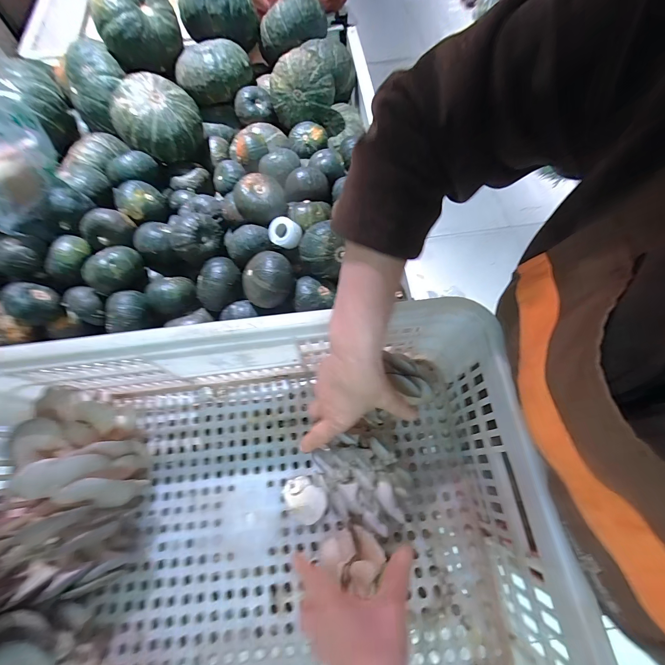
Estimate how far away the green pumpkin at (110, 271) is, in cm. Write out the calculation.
Edges: (81, 271), (146, 271)
True span ≈ 11.8 cm
Span in pixels = 146 - 81 = 65 px
Focal length ≈ 320 px
Distance = focal length * true span / span in pixels = 320 * 11.8 / 65 = 58.1 cm
